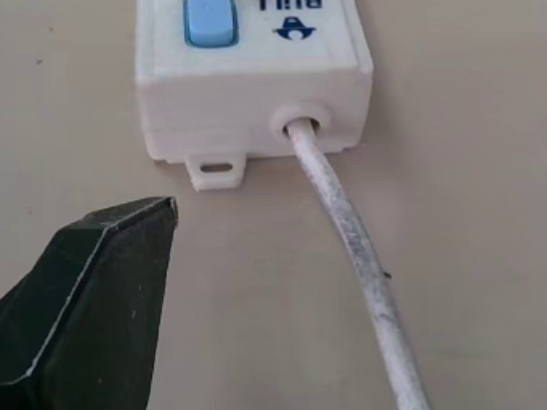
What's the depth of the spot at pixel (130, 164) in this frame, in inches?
About 7.2 in

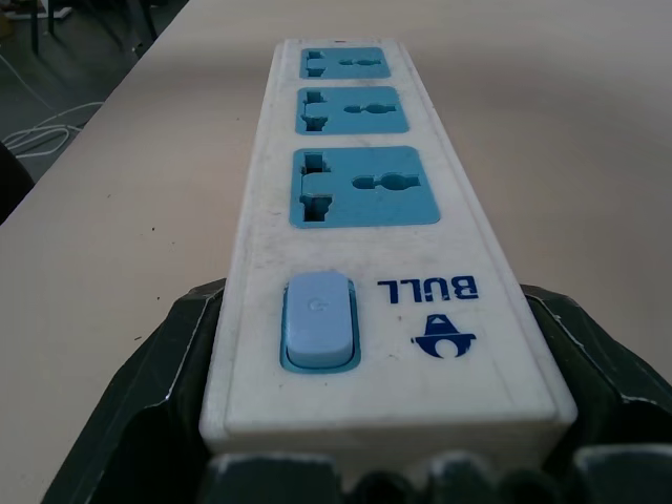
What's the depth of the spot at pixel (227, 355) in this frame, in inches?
About 2.6 in

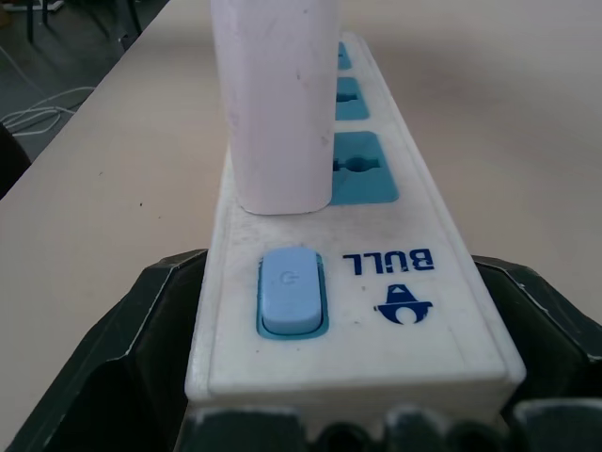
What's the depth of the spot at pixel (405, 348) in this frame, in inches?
About 2.5 in

